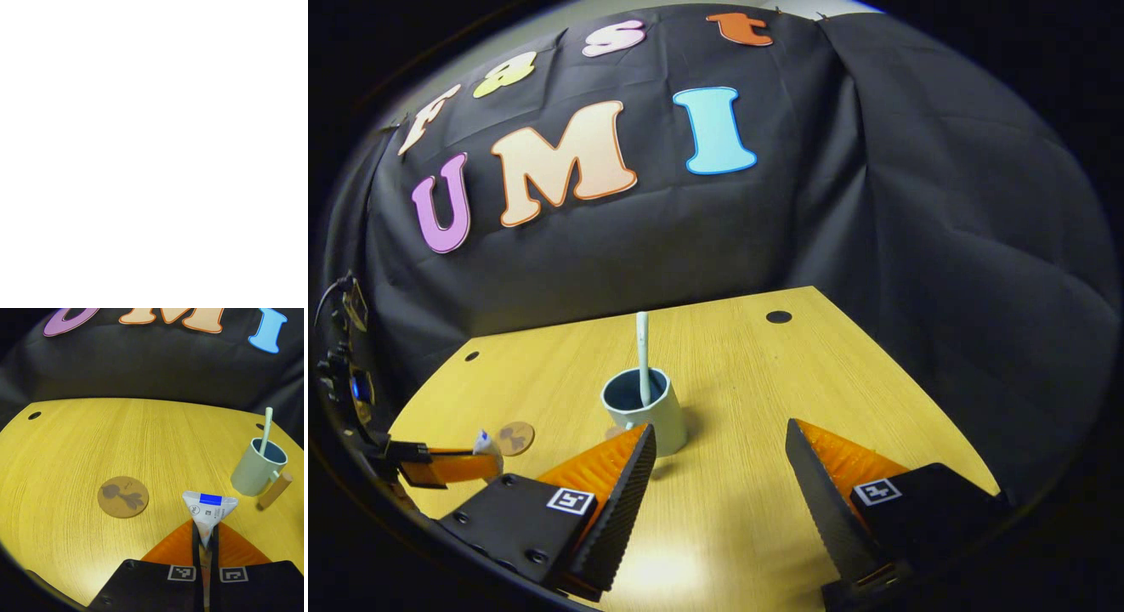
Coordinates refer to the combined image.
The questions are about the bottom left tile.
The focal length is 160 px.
Query: What is the direct line distance between the cup at [256, 470] and the coaster at [122, 496]?
Result: Straight line: 23.4 cm.
Query: Tell me if the cup at [256, 470] is farther away than the surface at [206, 472]. True or false?
Result: false
Query: what is distance of the coaster at [122, 496] to the camera
Result: 26.8 cm, roughly.
Query: Is it more than 30 cm from the camera to the surface at [228, 360]? True or false?
Result: true
